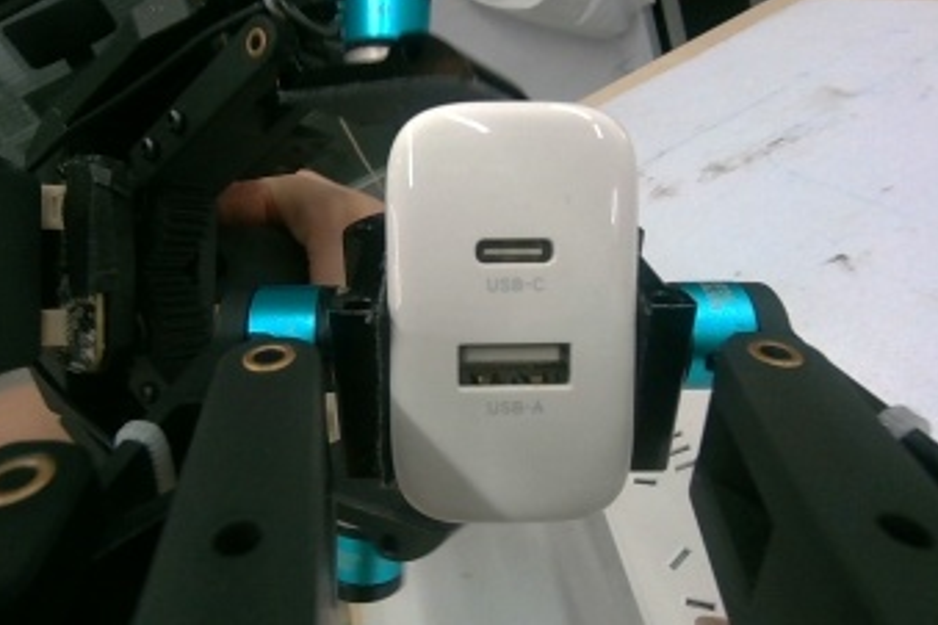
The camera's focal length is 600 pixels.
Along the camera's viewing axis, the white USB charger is nine centimetres out.
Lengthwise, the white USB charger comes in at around six centimetres.
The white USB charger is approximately four centimetres in width.
